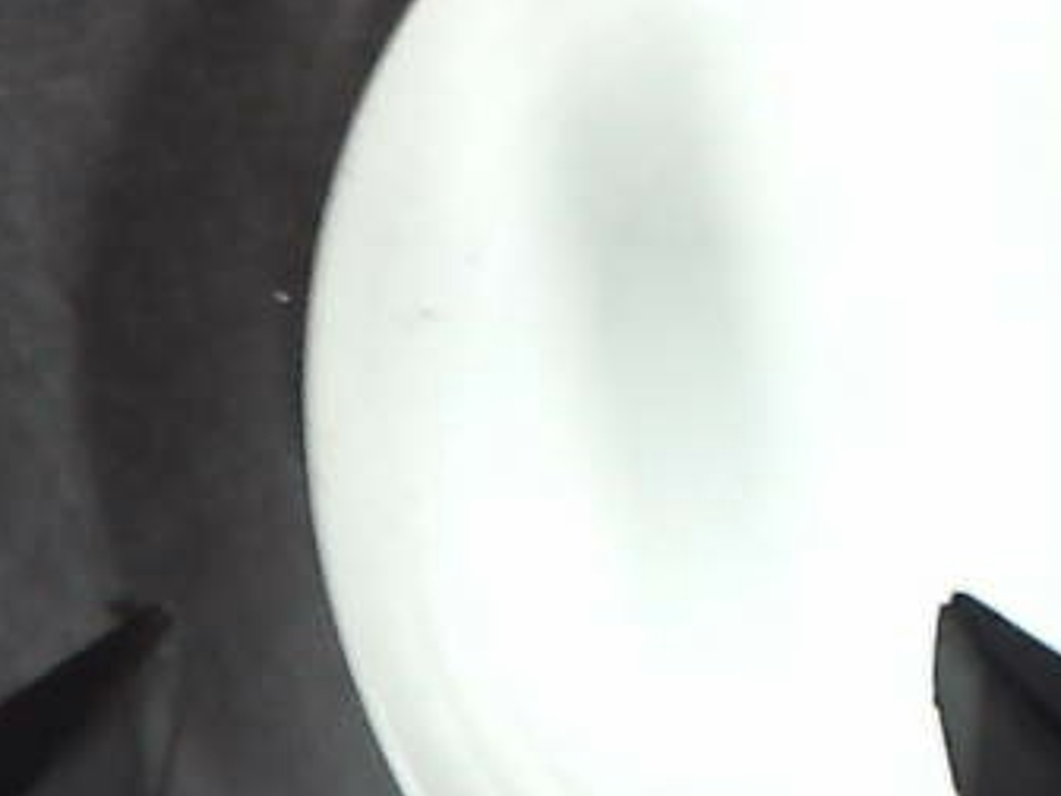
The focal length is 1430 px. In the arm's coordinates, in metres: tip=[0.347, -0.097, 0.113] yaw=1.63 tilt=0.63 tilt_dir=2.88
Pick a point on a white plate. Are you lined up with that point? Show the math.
White plate: at (920, 393)
Going straight down, the gripper lands at: (450, 644)
Error right in the picture: about 0.076 m
Error up in the picture: about 0.039 m
Picture right, in the arm's axes = (cos(yaw), sin(yaw)) = (cos(1.63), sin(1.63)) = (-0.059, 0.998)
Picture up, in the arm's axes = (-sin(yaw), cos(yaw)) = (-0.998, -0.059)
Move = error right * picture right + error up * picture up = 0.076 * (-0.059, 0.998) + 0.039 * (-0.998, -0.059) = (-0.043, 0.074) m
Goal = tip + move = (0.347, -0.097) + (-0.043, 0.074) = (0.304, -0.023) m
Length of the move = sqrt((-0.043)^2 + 0.074^2) = 0.086 m
Lined up (within 0.02 m)? 0.086 >= 0.02, so no
